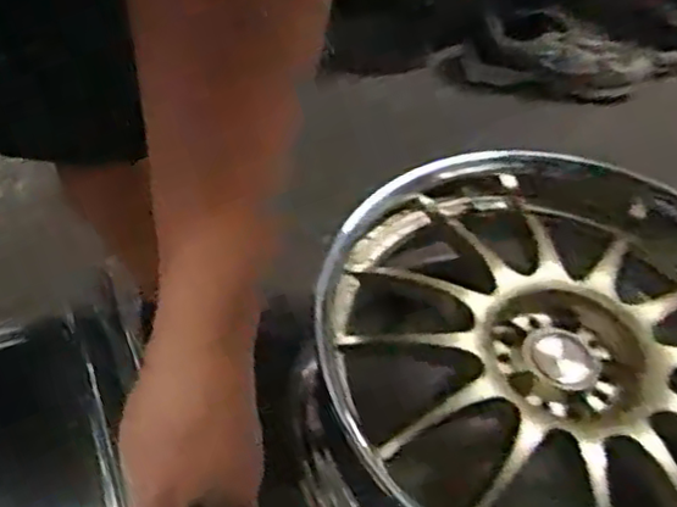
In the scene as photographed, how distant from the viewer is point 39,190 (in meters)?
1.072

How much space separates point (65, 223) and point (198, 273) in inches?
31.94

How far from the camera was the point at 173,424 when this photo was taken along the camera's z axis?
1.093 ft

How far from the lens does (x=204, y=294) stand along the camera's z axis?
0.340 metres

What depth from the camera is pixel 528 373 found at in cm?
81.7

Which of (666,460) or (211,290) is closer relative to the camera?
(211,290)

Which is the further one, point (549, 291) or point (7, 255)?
point (7, 255)

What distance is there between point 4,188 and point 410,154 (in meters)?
0.840

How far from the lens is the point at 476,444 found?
79.5 cm

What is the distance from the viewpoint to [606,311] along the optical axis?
873 mm

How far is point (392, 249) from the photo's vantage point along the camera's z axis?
0.915 meters

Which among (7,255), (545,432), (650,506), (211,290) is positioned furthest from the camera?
(7,255)

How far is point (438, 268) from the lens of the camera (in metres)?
0.886

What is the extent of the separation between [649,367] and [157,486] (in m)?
0.645

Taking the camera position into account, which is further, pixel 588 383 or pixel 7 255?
pixel 7 255

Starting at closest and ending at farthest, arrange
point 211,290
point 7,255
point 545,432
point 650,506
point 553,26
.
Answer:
point 211,290
point 545,432
point 650,506
point 7,255
point 553,26

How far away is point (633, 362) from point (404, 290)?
23.5 cm

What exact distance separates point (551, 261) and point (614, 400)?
151 millimetres

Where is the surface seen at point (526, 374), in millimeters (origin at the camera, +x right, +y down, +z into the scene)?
(180, 124, 817)

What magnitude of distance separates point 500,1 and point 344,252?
0.739 m

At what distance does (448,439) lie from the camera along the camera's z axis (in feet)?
2.670

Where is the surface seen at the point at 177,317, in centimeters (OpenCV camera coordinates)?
(-7.6, 3.0, 33.9)

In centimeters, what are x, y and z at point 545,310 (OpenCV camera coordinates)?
(21.2, 6.3, 87.5)
